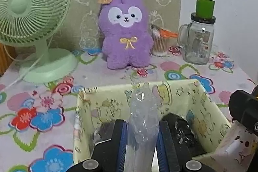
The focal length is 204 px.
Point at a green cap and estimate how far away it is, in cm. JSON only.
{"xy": [204, 8], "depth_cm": 50.3}
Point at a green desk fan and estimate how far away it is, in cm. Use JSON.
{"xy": [24, 7], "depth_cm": 33.4}
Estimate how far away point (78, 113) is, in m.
0.249
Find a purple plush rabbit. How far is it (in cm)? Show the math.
Position in the image: (124, 30)
Endpoints: (102, 32), (149, 26)
Span in pixels = √((149 − 102)² + (32 − 26)²) = 47 px
Actual span ≈ 12.8 cm
Depth = focal length × actual span ÷ span in pixels = 204 × 12.8 ÷ 47 = 55.6 cm
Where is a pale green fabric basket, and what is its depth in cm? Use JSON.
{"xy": [208, 106], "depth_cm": 28.4}
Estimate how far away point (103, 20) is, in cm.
53.0
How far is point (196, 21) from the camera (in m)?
0.525
